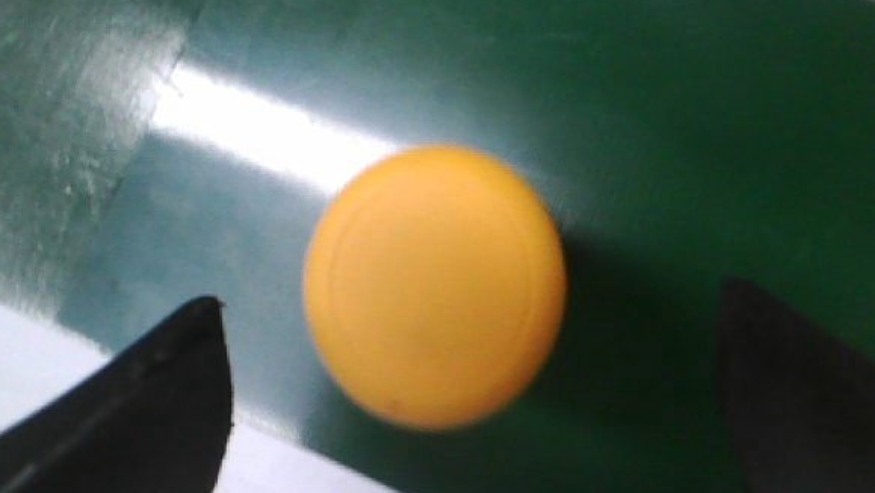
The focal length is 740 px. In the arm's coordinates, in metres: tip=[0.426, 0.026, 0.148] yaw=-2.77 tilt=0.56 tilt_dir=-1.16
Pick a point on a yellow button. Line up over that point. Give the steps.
Yellow button: at (435, 272)
Going straight down, the gripper lands at: (482, 347)
Error right in the picture ≈ -0.007 m
Error up in the picture ≈ 0.011 m
Picture right, in the arm's axes = (cos(yaw), sin(yaw)) = (cos(-2.77), sin(-2.77)) = (-0.932, -0.363)
Picture up, in the arm's axes = (-sin(yaw), cos(yaw)) = (0.363, -0.932)
Move = error right · picture right + error up · picture up = -0.007 · (-0.932, -0.363) + 0.011 · (0.363, -0.932) = (0.011, -0.008) m
Target = tip + move = (0.426, 0.026) + (0.011, -0.008) = (0.437, 0.018) m
Distance to move = √(0.011² + (-0.008)²) = 0.014 m
Lined up before the move (within 0.02 m)? 0.014 < 0.02, so yes
